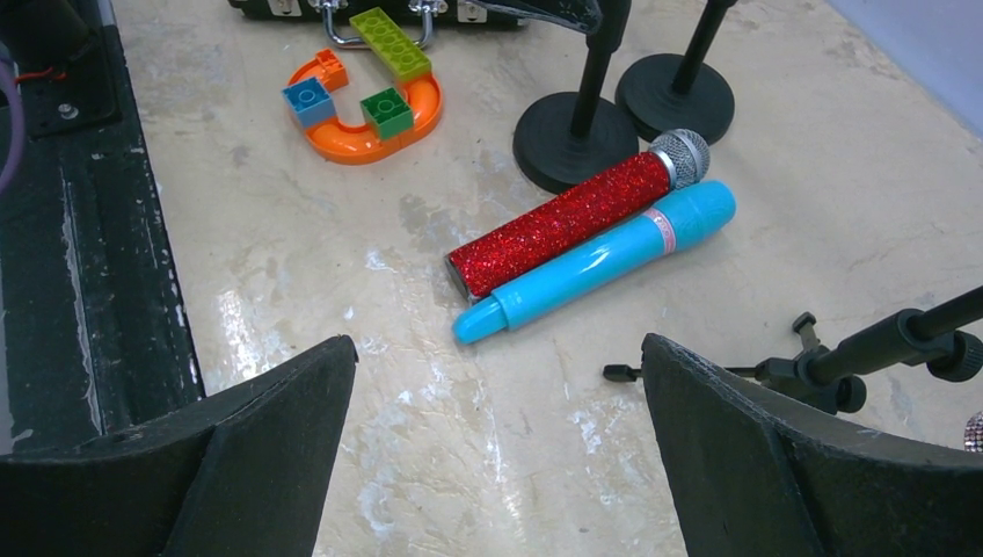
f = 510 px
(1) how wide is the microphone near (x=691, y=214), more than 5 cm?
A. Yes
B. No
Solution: B. No
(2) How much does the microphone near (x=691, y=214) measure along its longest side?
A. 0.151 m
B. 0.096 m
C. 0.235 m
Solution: C. 0.235 m
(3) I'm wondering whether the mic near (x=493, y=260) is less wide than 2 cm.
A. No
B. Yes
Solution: A. No
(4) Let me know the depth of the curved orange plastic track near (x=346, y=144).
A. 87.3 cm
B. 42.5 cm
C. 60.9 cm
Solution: B. 42.5 cm
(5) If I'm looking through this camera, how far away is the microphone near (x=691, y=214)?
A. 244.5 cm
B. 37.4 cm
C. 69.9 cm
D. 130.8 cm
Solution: B. 37.4 cm
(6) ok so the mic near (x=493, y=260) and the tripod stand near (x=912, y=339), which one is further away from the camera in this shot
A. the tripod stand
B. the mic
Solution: B. the mic
